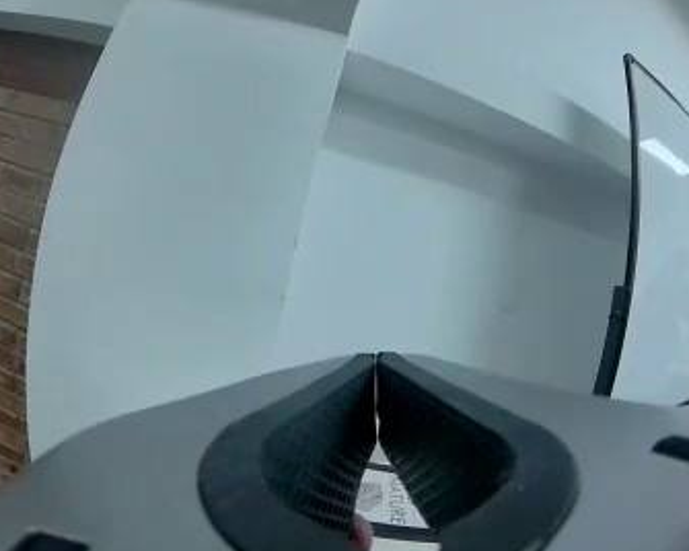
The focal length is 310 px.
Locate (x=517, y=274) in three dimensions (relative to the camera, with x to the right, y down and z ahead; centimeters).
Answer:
(46.3, 1.1, 77.1)

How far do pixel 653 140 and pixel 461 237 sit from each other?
541mm

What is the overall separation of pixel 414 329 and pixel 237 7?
0.755m

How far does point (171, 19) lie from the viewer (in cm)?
37.8

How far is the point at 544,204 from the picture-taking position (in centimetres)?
76.3

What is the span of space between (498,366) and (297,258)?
0.609 meters

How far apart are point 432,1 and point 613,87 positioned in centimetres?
65.5

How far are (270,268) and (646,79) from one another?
983 millimetres

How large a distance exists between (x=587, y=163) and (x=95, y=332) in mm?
1130

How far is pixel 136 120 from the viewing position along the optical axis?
0.398 m

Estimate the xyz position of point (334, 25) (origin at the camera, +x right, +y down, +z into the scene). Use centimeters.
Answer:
(-2.7, -41.9, 41.9)

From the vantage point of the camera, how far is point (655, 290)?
0.516 metres

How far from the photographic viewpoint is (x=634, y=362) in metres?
0.520

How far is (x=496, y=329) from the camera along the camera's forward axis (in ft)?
2.557

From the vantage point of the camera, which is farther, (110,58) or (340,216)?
(340,216)

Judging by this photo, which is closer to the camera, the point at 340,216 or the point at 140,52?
the point at 140,52

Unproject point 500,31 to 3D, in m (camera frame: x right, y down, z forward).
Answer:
(0.364, -0.559, 0.525)

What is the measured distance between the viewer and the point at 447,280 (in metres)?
0.730

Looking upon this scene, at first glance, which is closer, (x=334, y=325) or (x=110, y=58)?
(x=110, y=58)

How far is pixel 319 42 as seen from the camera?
427 mm

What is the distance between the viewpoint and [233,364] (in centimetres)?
47.2
